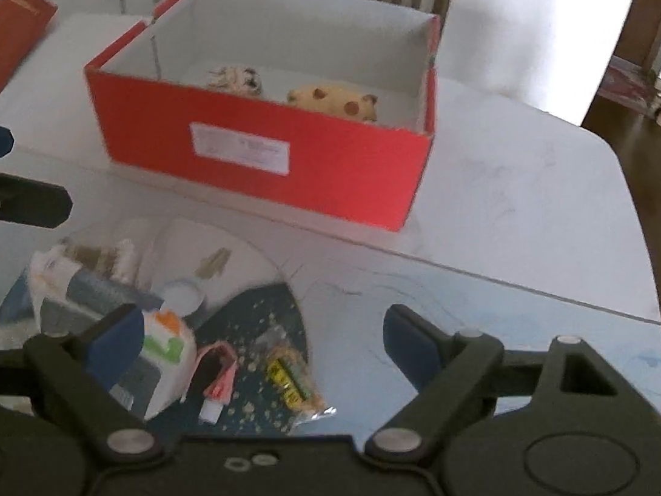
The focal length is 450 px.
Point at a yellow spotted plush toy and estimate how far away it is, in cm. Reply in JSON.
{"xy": [336, 100], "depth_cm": 36.3}
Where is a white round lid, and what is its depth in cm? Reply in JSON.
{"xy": [185, 291], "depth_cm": 32.0}
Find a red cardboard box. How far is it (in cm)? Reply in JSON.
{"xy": [264, 154], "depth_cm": 34.4}
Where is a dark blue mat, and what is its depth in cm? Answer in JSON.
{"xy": [264, 319], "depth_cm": 31.3}
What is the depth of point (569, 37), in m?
0.963
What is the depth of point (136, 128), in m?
0.371
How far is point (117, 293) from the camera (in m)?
0.233
